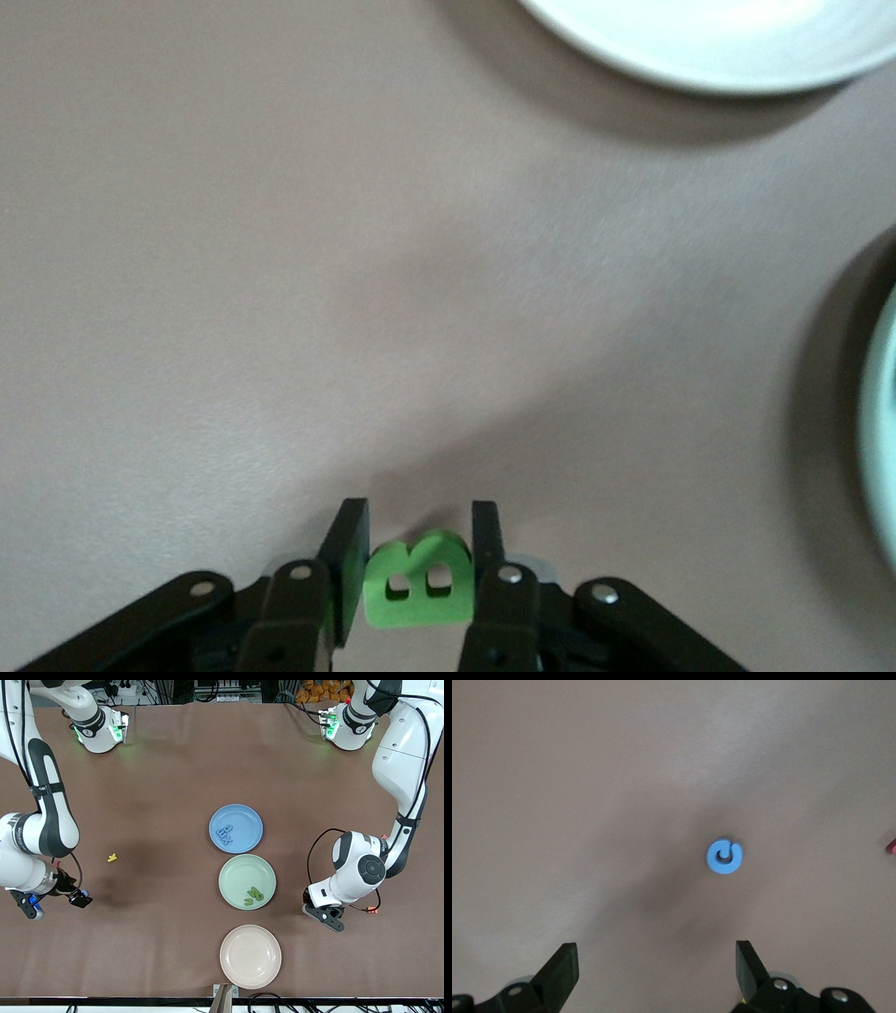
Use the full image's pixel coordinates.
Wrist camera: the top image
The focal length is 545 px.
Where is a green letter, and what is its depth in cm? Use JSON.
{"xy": [414, 579], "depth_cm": 15.7}
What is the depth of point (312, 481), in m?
0.176
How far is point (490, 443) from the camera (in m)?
0.179
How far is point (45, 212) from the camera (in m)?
0.178
